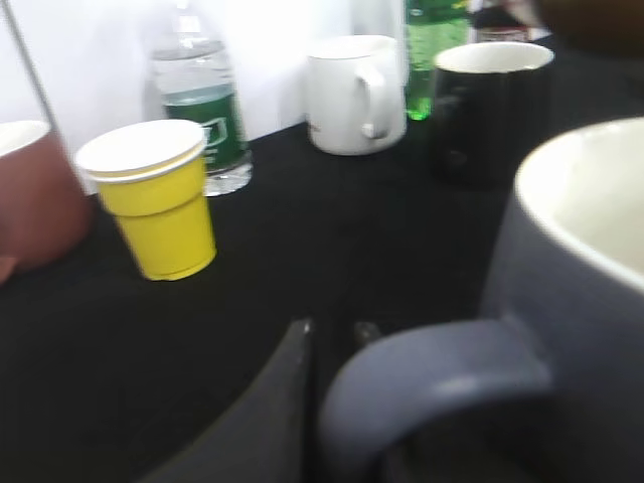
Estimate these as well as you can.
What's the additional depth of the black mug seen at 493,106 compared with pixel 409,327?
3.4 inches
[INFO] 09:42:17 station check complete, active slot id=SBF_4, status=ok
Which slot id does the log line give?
SBF_4
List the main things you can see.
Mugs, yellow paper cups, bottles
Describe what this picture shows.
Several mugs, some yellow cups and a few bottles stand on a dark surface, with a grey mug close to the camera.
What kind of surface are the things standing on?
They are standing on a plain black surface.
